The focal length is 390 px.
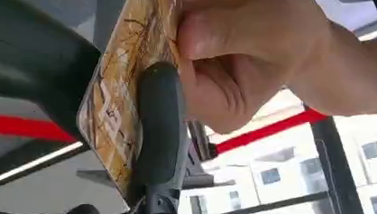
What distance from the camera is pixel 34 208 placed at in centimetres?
350.4

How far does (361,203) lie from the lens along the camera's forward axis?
2.940m

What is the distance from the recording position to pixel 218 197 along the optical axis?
3698 mm

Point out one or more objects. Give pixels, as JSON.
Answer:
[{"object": "orange patterned card", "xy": [130, 96]}]

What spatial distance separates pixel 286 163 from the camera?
3514 millimetres

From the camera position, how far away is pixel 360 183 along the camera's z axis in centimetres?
301.9

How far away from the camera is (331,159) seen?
306.5 centimetres

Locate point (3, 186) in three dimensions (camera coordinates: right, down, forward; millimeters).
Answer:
(-1872, 800, 3715)

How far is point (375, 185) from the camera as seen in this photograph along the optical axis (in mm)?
2965

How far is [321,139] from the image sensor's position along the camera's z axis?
312.7 centimetres
